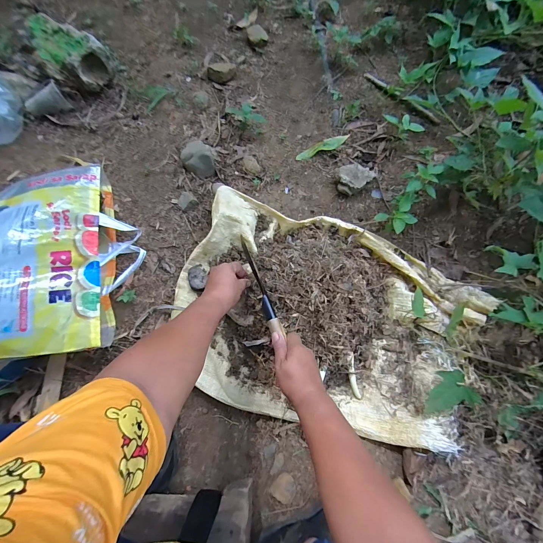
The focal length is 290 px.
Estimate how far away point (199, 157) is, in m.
0.708
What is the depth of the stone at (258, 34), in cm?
93.0
